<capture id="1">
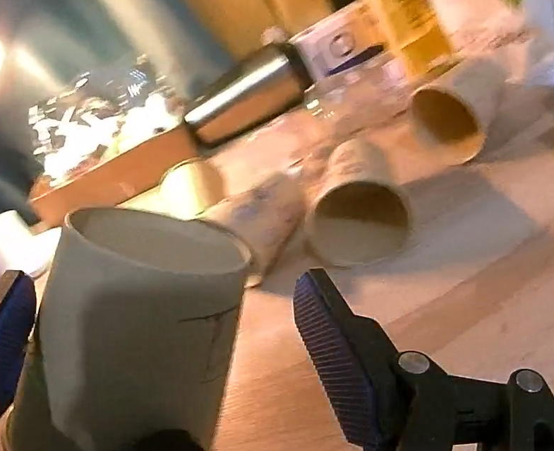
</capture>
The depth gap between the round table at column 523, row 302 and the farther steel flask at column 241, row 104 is 32.3 cm.
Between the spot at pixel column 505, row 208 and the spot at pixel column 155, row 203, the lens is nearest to the spot at pixel column 505, row 208.
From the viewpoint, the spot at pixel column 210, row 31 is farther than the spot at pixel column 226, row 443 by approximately 29.9 cm.
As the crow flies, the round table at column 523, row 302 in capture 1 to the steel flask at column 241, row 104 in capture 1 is 42.7 cm.
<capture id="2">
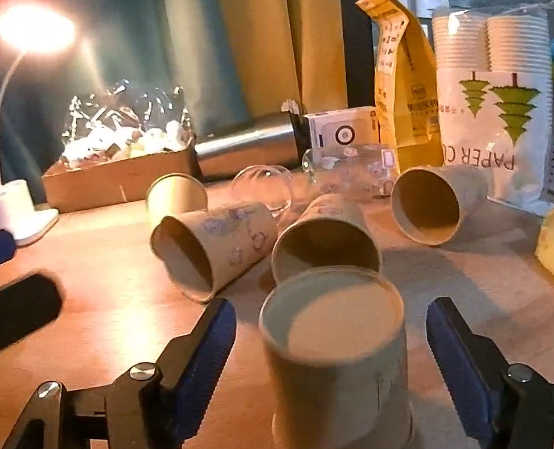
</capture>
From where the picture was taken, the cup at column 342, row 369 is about 10.2 cm away.
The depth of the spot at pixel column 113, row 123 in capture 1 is 56.9 cm.
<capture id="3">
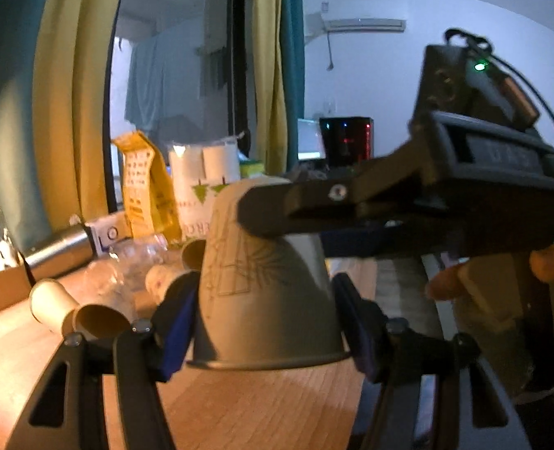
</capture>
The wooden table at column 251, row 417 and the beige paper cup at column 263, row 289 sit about 16.2 cm from each other.
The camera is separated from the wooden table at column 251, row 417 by 16.5 cm.
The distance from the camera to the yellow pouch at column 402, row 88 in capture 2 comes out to 41.1 cm.
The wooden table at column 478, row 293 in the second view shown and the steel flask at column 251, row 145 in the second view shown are 37.5 cm apart.
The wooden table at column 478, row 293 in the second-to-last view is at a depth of 22.2 cm.
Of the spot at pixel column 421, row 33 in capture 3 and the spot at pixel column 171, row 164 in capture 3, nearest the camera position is the spot at pixel column 171, row 164 in capture 3.
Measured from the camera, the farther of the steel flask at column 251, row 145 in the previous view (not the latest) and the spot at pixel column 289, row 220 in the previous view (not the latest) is the steel flask at column 251, row 145 in the previous view (not the latest).
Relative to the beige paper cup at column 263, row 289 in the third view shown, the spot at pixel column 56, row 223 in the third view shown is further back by 30.4 cm.
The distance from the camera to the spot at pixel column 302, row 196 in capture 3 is 8.0 cm.
